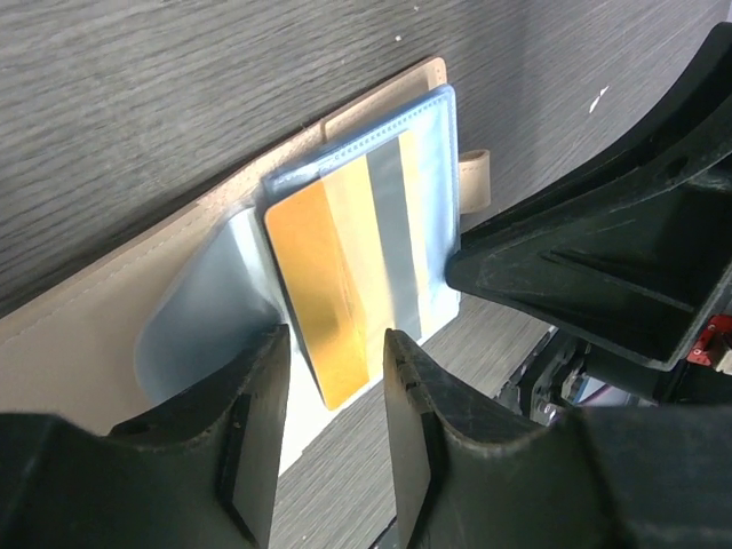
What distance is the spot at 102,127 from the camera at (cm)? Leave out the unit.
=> 9.7
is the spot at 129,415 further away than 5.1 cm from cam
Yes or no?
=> yes
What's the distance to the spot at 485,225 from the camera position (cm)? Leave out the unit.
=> 19.5
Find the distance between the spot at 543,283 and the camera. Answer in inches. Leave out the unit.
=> 7.1
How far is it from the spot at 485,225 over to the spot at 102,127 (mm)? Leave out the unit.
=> 140
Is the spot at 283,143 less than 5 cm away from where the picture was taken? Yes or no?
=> no
